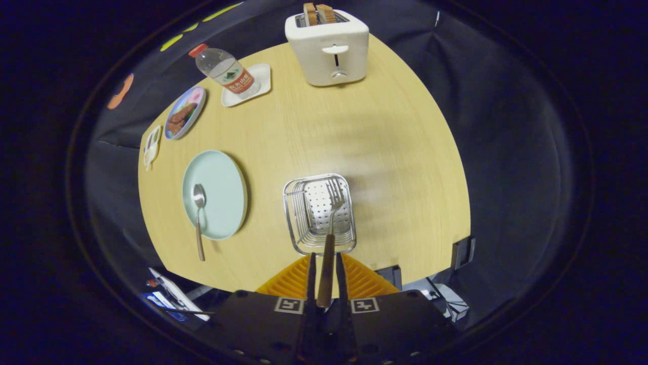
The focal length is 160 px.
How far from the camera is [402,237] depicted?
0.864ft

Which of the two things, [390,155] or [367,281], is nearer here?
[367,281]

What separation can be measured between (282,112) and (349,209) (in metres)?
0.24

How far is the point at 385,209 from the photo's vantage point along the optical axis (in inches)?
10.49

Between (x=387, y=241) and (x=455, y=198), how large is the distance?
0.574 ft

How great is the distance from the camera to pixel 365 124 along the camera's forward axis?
27.0 cm

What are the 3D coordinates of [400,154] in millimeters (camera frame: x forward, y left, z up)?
(265, -128, 64)

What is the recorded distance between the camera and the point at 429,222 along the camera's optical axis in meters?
0.26

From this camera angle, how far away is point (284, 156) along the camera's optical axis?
0.914 feet

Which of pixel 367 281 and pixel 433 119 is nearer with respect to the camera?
pixel 367 281

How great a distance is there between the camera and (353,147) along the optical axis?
0.27 metres

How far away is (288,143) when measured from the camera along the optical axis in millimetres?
278

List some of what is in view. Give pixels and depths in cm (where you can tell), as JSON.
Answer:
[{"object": "water bottle", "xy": [226, 71]}, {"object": "wire cutlery holder", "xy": [320, 213]}, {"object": "spoon", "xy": [198, 215], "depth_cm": 28.1}, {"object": "fork", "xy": [329, 230]}, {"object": "plate", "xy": [222, 195], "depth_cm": 28.3}, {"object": "wooden table", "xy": [395, 151], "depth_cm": 26.6}]

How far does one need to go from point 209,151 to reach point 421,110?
0.45m

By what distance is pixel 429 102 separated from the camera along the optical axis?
0.855ft

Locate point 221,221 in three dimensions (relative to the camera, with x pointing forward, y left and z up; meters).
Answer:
(0.283, 0.227, -0.088)

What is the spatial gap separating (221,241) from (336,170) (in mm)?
308
